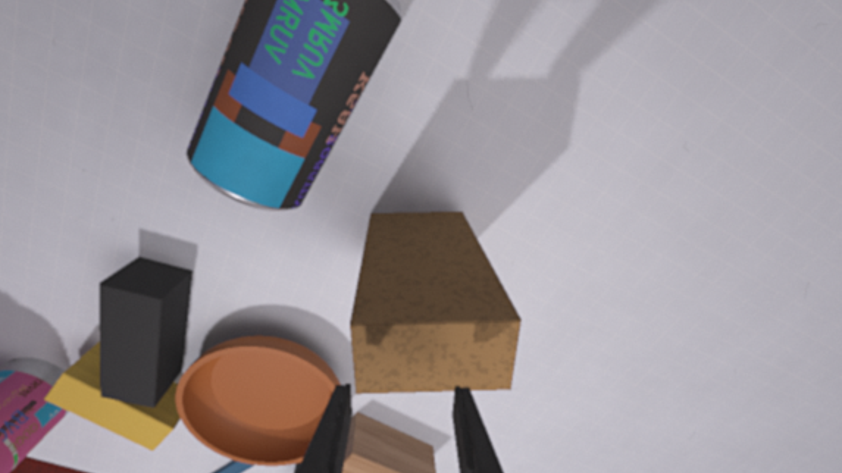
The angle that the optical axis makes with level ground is 67°.
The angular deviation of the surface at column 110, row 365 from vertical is 90°.
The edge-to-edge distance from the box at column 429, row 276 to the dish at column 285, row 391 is 9cm.
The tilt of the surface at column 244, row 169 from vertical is 83°.
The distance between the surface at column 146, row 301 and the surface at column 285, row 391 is 14cm.
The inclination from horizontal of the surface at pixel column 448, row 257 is 90°.
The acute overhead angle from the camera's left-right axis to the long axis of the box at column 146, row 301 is 70°.
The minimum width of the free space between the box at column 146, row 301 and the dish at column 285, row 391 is 1cm.
